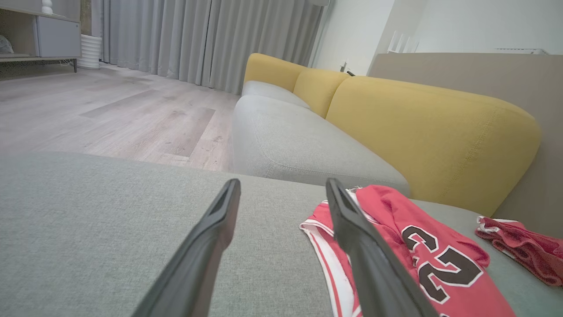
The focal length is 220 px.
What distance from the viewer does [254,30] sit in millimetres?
3106

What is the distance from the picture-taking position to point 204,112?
1.987 metres

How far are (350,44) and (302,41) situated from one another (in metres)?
1.387

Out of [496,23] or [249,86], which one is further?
[249,86]

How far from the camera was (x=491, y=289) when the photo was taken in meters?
0.211

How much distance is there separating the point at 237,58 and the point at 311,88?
69.45 inches

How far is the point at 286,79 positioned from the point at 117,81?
1.846 metres

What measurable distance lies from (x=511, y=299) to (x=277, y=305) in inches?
12.49

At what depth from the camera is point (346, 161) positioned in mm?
689

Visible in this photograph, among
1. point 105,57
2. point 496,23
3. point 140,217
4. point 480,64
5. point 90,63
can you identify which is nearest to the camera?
point 140,217

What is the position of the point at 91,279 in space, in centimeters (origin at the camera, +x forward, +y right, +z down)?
(16.1, -15.0, 8.7)

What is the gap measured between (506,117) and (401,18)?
145.2cm

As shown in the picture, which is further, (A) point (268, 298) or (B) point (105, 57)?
(B) point (105, 57)

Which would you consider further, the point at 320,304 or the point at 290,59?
the point at 290,59

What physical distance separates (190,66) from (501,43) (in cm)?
338.3

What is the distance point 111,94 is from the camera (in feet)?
5.784

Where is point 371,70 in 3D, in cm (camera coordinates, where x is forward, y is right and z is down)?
(174.3, 73.2, -80.1)

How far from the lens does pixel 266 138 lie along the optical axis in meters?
0.710

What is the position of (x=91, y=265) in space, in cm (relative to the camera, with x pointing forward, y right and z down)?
(17.1, -15.8, 8.0)

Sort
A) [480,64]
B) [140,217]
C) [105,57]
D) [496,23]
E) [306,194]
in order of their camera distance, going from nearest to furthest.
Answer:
[140,217] → [306,194] → [480,64] → [496,23] → [105,57]

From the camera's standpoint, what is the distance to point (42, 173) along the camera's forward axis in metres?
0.263

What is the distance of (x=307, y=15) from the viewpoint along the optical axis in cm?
313.4

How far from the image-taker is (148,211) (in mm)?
243
